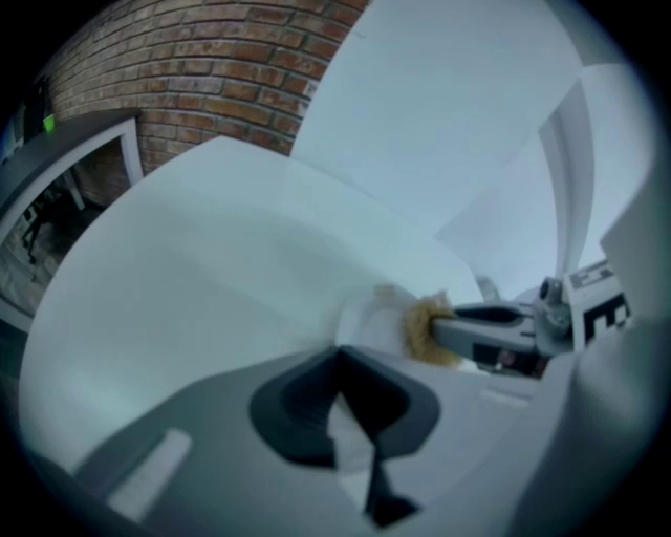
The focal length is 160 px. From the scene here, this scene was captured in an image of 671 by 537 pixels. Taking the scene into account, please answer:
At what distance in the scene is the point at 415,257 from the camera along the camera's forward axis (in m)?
0.28

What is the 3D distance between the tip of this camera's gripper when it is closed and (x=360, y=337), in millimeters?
42

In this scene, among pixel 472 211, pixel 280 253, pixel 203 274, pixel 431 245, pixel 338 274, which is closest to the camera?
pixel 203 274

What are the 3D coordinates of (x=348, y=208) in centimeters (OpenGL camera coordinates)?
(2.0, 10.4, -25.7)

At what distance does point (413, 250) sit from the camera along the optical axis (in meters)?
0.29

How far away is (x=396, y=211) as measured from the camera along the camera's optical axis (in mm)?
355

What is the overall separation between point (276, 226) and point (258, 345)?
0.397 ft

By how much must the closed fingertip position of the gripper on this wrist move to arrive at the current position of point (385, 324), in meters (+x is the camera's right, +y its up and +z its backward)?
(0.044, -0.006, -0.050)

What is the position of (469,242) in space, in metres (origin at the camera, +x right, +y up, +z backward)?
(0.524, 0.105, -0.516)

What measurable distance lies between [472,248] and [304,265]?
71.3 cm

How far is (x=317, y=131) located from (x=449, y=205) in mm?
339

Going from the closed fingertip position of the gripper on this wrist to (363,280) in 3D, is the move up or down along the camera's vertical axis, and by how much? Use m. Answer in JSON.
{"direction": "up", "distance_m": 0.040}

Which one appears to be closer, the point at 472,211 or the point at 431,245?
the point at 431,245

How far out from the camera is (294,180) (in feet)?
0.75

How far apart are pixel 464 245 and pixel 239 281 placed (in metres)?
0.72

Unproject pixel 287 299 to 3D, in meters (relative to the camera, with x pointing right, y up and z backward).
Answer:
(-0.041, -0.026, -0.129)

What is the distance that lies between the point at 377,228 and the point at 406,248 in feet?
0.22

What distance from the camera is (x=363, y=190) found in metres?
0.32

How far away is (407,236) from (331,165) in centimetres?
21.2

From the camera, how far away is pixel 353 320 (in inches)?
5.94

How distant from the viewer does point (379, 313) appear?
0.17 meters

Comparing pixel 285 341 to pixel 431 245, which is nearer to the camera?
pixel 285 341

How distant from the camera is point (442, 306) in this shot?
0.464 feet

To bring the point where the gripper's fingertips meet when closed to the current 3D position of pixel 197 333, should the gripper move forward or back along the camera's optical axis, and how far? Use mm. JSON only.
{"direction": "back", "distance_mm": 28}

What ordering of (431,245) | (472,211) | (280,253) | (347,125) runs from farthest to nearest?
(472,211) > (431,245) > (347,125) > (280,253)

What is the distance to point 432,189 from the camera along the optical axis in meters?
0.30

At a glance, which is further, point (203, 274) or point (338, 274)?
point (338, 274)
